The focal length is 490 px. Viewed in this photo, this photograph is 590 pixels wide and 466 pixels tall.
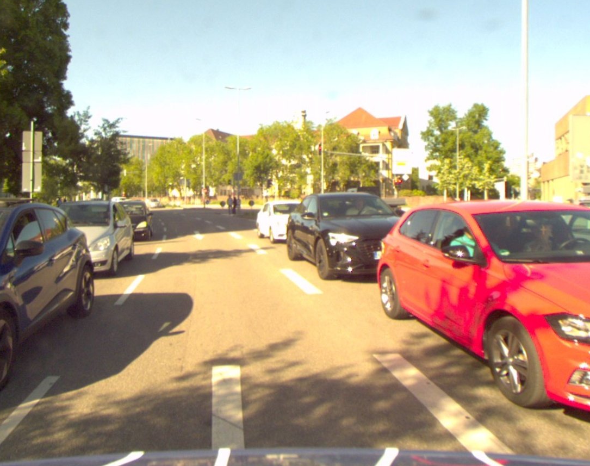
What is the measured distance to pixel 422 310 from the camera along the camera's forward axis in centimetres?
517

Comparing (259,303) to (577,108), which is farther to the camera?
(577,108)

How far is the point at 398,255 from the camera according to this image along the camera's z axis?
6034 millimetres

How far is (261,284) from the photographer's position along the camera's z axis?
9.61m

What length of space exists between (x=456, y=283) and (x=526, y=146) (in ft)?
38.7

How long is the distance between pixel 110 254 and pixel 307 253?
4.01 meters

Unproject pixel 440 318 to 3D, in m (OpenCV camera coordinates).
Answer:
(1.26, 0.78, 4.84)

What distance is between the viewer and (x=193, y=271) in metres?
11.4

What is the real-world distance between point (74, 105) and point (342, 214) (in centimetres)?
2544

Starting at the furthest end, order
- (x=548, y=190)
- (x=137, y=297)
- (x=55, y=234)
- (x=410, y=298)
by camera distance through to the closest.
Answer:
(x=548, y=190), (x=137, y=297), (x=55, y=234), (x=410, y=298)

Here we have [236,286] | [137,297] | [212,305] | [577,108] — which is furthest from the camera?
[577,108]

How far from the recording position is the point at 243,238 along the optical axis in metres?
19.7

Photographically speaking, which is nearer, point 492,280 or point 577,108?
point 492,280

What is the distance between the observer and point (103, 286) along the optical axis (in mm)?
9367

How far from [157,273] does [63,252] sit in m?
5.36

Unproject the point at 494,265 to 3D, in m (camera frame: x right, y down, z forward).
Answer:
(1.90, 0.30, 5.28)

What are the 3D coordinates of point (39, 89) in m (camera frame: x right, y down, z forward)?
(-16.07, -8.91, 28.33)

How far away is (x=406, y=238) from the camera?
19.4ft

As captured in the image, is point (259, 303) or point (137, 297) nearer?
point (259, 303)

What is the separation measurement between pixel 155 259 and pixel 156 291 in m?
4.93

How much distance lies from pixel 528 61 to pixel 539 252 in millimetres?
11518

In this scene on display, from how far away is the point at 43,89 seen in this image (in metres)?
28.1

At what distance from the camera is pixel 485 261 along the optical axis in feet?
17.2
